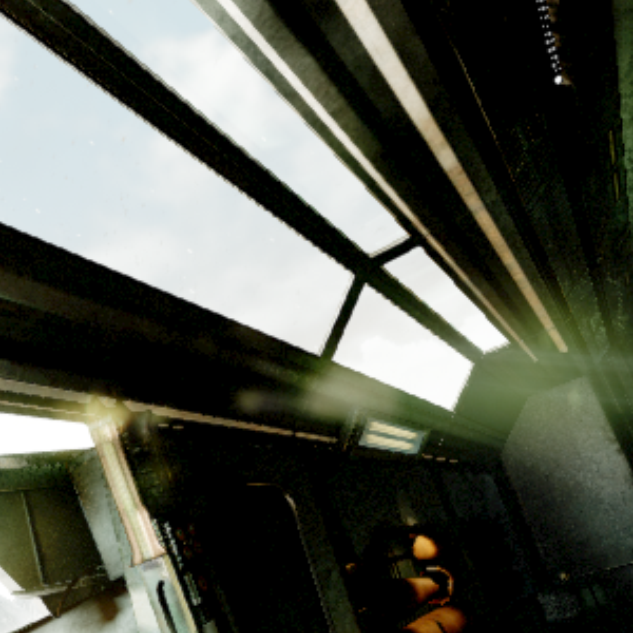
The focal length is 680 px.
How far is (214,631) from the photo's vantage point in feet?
8.61

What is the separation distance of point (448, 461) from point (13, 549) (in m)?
6.29

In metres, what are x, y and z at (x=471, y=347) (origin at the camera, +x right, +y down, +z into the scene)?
(1.52, 0.38, 7.35)

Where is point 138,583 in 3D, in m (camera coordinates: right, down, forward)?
(-0.79, 1.19, 2.78)

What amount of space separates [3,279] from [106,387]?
78cm

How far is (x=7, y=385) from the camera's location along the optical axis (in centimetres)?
240

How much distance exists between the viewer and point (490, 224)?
4765 mm

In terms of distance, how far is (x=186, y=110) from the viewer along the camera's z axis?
2771 mm

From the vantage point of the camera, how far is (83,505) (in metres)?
3.08

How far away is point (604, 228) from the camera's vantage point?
6.86 metres

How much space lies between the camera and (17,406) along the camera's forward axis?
2.49 meters

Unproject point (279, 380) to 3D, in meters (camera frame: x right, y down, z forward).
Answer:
(-0.26, 0.43, 4.20)

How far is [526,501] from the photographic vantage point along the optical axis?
34.8 feet

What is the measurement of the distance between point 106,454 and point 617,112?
4.39 m

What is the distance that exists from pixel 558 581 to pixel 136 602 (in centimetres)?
895

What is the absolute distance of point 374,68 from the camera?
2.99m
